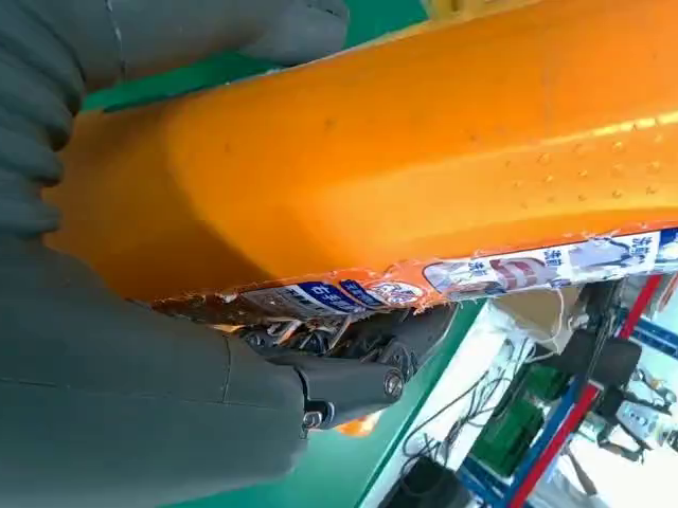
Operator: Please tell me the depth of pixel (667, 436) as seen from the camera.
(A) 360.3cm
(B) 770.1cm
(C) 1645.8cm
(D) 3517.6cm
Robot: (A)
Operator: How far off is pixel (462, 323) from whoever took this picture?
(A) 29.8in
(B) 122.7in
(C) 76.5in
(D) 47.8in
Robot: (A)
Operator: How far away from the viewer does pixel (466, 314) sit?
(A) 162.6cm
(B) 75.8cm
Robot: (B)
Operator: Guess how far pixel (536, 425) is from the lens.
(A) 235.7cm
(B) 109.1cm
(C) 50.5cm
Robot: (A)
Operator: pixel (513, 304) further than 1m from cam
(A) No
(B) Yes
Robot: (A)
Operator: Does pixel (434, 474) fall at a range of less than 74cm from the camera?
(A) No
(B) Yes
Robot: (A)
